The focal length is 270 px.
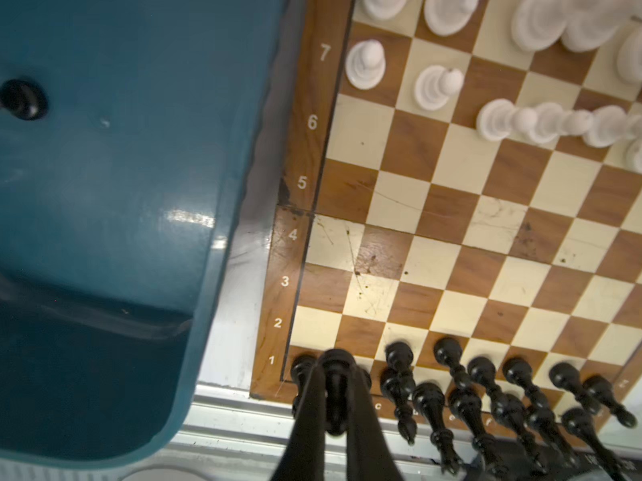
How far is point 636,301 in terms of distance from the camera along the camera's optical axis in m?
0.143

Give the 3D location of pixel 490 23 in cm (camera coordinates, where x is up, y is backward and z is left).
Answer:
(8.1, -10.1, -6.8)

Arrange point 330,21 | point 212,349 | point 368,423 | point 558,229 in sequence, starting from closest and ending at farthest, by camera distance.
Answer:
point 368,423 → point 330,21 → point 558,229 → point 212,349

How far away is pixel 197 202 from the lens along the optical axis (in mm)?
144

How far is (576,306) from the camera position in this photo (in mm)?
145

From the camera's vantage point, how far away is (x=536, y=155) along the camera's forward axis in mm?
118

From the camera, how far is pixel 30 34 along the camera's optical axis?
4.68 inches

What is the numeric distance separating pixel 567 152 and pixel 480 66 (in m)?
0.057

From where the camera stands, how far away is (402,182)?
12.4 centimetres

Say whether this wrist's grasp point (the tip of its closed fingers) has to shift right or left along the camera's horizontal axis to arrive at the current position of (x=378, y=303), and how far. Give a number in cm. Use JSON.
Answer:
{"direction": "right", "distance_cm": 2.8}

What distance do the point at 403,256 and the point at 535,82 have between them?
0.091m

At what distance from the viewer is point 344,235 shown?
134 mm

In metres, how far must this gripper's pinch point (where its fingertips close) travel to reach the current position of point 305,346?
0.065

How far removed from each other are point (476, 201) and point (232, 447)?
238 mm

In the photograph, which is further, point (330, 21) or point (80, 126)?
point (80, 126)

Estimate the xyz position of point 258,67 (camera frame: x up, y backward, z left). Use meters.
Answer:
(0.040, -0.065, 0.015)

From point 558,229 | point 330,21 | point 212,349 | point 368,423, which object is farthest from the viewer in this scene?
point 212,349

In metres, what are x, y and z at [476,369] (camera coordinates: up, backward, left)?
(-0.071, -0.156, -0.091)

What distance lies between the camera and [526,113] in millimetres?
91

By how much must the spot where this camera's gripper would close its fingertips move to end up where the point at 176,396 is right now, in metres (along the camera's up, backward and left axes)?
(-0.007, -0.008, 0.057)

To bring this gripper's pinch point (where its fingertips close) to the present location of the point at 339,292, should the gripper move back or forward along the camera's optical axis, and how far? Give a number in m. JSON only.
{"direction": "forward", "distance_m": 0.049}

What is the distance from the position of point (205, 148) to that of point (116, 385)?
112 mm

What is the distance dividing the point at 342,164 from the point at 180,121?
0.261ft

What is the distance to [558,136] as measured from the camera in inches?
4.52

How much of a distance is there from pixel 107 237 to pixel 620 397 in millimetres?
326

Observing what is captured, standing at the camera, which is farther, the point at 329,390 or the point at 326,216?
the point at 326,216

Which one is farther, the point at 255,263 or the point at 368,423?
the point at 255,263
